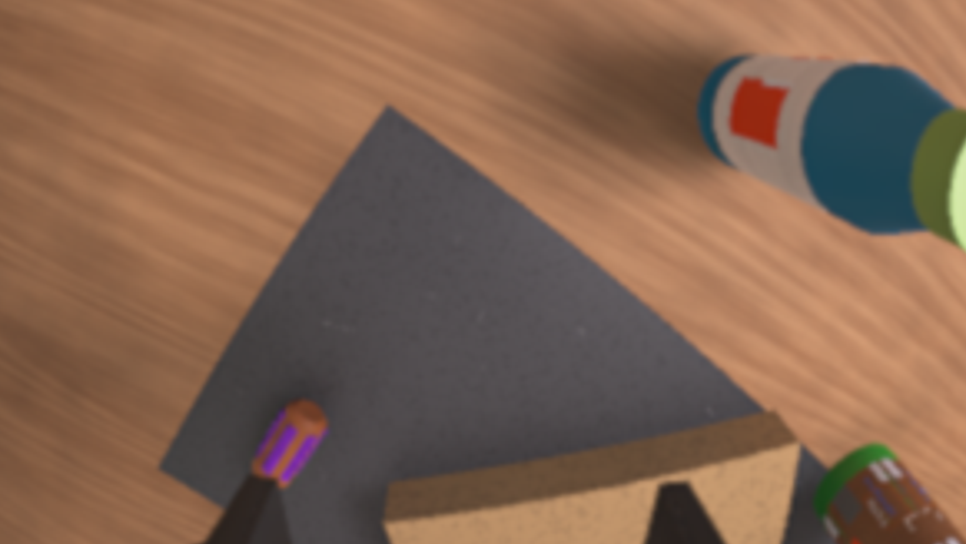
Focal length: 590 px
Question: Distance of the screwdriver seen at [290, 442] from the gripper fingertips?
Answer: 13.4 cm

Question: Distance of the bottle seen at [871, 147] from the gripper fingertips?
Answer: 12.2 cm

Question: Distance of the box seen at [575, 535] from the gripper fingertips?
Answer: 14.3 cm

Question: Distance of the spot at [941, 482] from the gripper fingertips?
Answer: 35.4 cm

